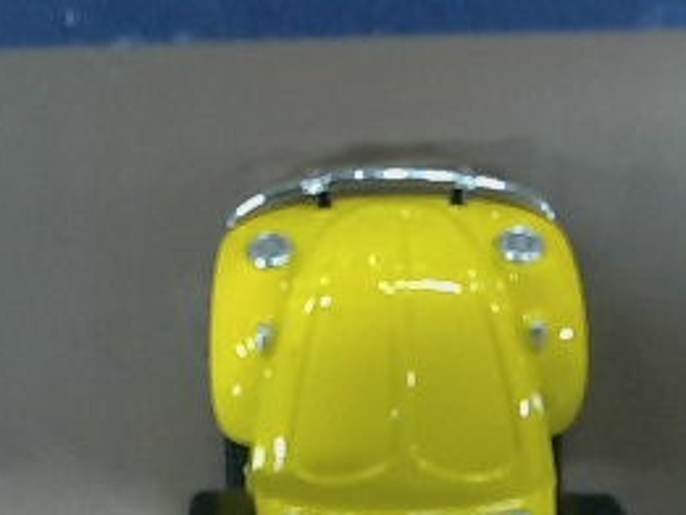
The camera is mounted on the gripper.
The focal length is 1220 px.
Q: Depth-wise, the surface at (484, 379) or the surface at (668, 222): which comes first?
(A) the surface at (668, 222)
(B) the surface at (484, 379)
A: B
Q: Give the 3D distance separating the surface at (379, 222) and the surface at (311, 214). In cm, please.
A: 1 centimetre
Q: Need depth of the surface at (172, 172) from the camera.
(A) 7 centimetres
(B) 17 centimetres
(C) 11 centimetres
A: B
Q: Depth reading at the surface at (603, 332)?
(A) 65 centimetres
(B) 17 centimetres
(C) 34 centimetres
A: B
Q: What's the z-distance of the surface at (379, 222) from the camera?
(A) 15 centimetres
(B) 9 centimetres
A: A
